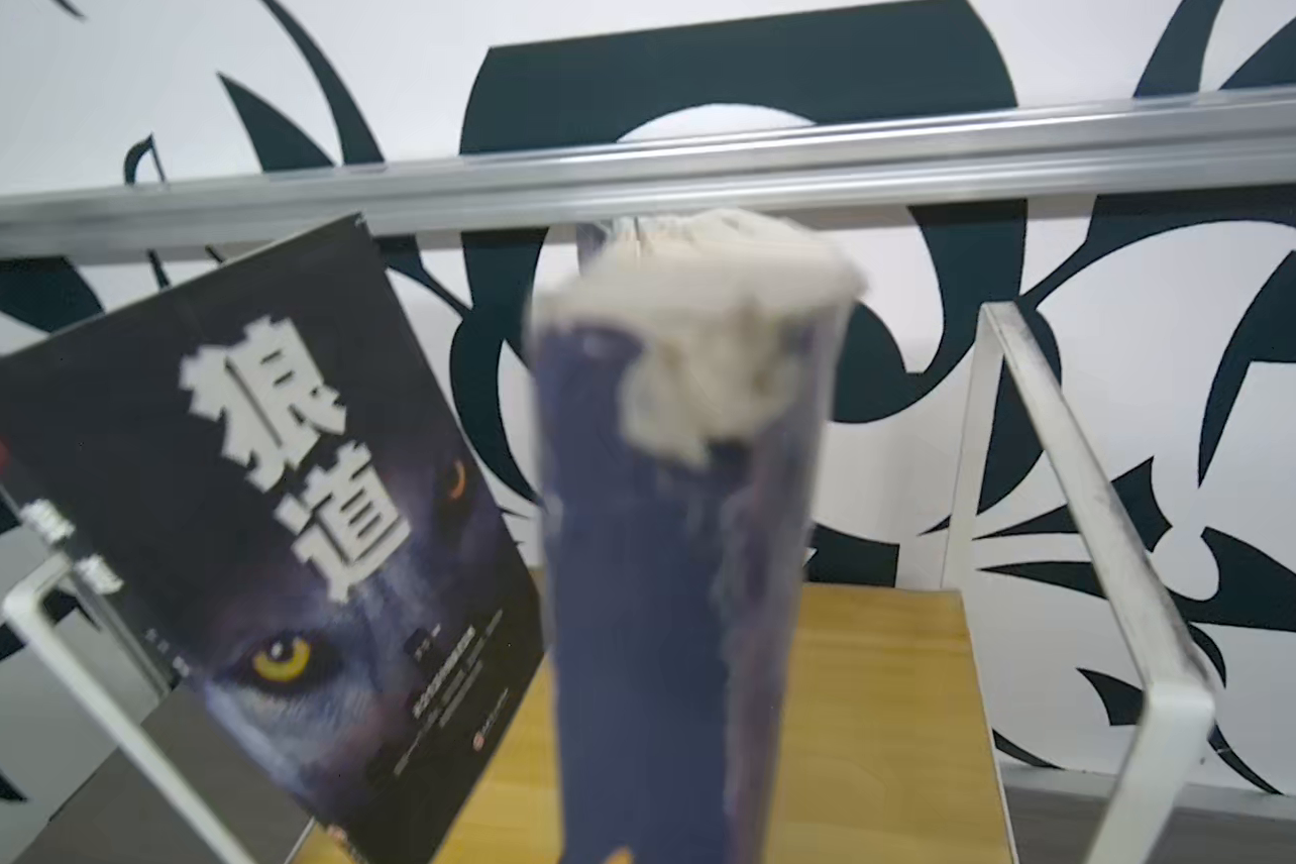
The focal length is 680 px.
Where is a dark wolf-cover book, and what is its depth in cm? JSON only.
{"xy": [227, 440], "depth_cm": 22.4}
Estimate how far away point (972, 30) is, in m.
0.30
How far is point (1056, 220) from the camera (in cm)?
34.3
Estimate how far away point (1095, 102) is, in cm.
30.9
